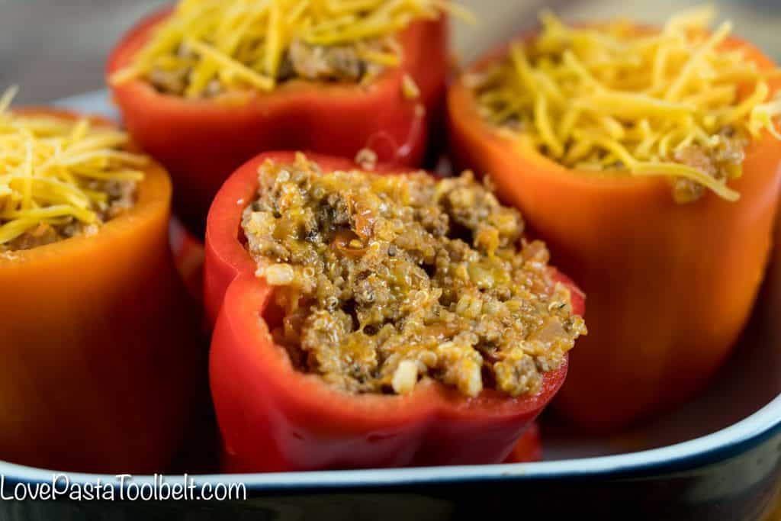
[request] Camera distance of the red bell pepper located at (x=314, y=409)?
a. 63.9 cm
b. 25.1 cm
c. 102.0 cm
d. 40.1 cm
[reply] b.
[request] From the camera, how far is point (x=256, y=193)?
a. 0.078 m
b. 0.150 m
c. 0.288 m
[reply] c.
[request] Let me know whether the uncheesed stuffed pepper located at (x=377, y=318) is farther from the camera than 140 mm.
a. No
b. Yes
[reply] b.
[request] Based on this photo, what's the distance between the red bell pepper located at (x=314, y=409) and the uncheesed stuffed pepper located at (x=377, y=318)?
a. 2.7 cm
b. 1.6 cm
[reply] a.
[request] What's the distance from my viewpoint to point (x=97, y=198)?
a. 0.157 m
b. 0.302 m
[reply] b.
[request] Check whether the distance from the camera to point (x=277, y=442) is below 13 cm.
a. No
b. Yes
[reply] a.
